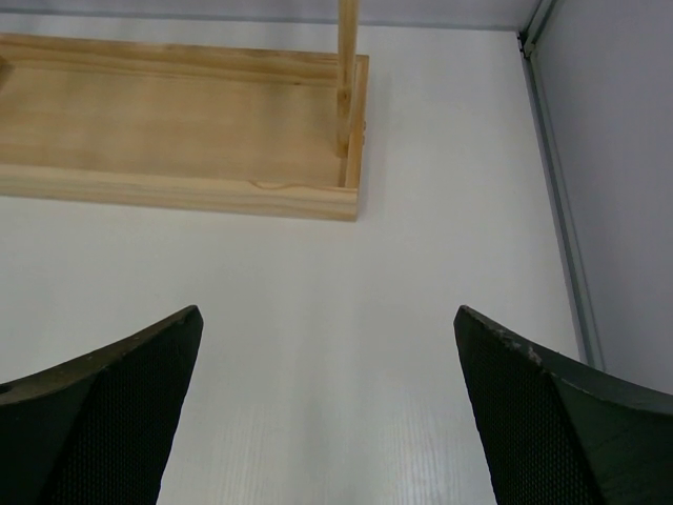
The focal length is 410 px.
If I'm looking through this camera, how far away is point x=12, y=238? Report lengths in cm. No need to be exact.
Roughly 50 cm
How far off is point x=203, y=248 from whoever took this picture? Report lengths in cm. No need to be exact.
Roughly 50 cm
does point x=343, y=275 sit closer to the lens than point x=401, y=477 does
No
